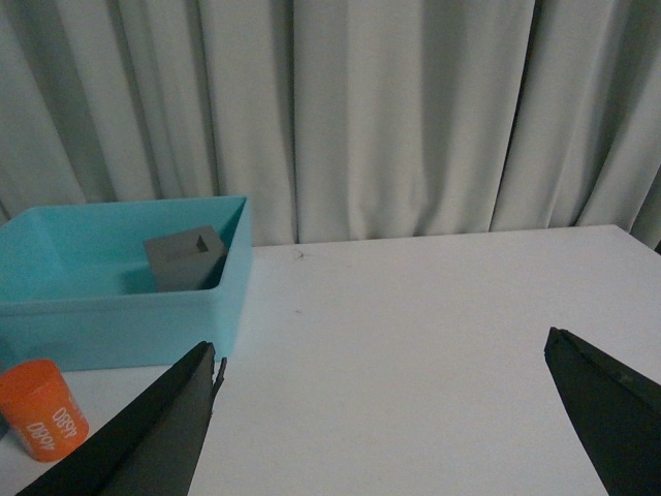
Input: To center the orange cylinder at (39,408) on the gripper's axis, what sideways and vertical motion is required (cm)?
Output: 24.6 centimetres to the left; 20.6 centimetres down.
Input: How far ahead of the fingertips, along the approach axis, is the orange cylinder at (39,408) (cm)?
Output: 14.7 centimetres.
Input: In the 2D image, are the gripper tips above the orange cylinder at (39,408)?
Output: Yes.
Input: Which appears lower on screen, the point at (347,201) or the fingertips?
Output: The fingertips.
